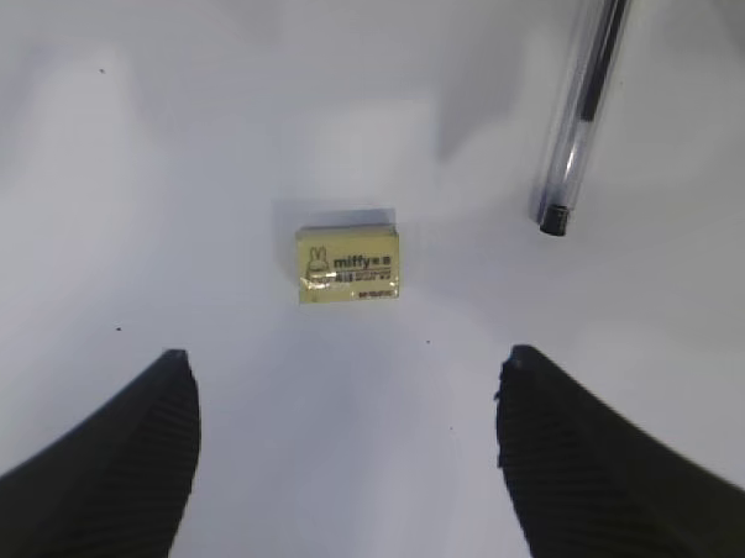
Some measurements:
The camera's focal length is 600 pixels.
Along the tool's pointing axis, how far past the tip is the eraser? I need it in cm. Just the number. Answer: 6.4
